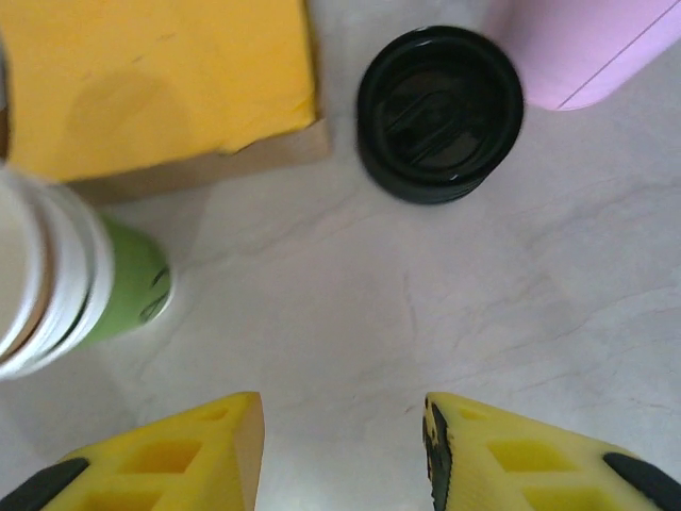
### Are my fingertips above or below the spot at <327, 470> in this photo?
above

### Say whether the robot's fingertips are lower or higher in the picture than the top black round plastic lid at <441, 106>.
lower

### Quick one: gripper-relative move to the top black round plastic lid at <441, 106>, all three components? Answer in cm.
right: 6.0 centimetres / up: 4.3 centimetres / forward: 19.2 centimetres

